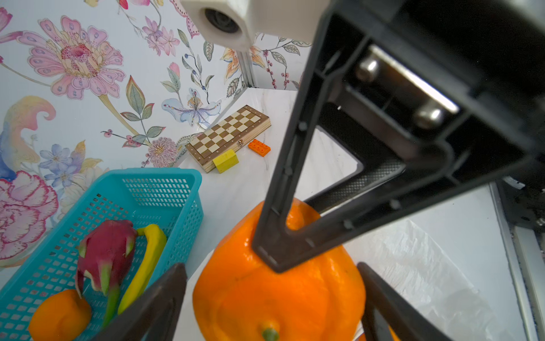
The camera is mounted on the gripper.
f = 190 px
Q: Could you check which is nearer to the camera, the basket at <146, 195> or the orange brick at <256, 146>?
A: the basket
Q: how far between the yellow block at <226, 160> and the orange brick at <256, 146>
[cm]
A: about 9.5 cm
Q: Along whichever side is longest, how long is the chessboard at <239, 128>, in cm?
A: about 23.9 cm
